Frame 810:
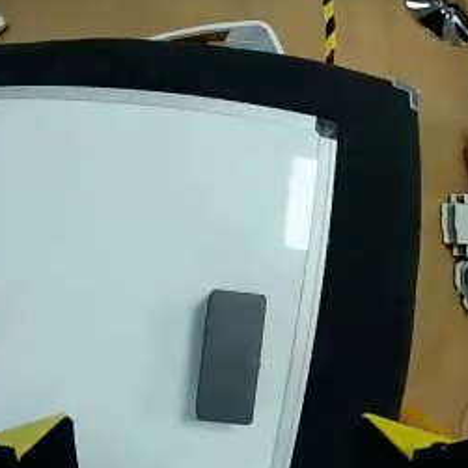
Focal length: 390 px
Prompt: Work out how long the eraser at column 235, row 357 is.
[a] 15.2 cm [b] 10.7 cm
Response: b

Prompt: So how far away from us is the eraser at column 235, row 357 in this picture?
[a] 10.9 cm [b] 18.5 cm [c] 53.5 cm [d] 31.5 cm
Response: d

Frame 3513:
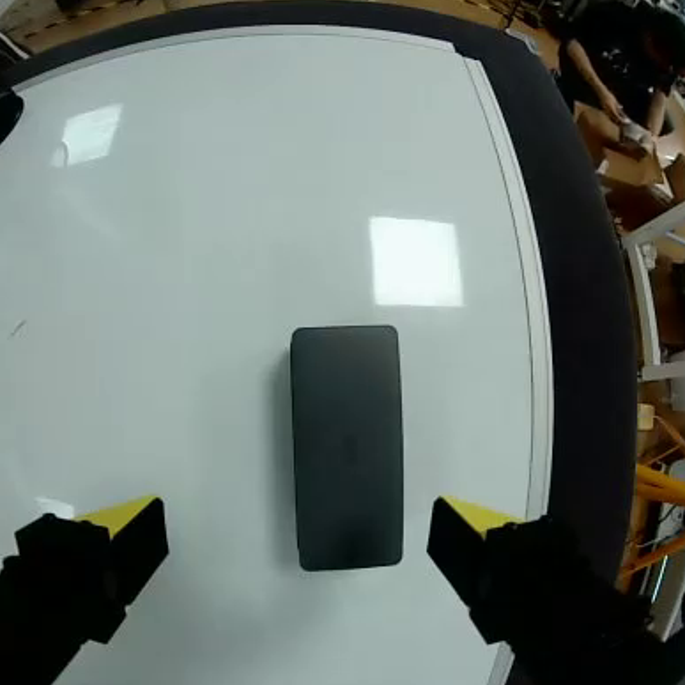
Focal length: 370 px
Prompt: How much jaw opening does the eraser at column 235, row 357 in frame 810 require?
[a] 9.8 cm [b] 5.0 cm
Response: b

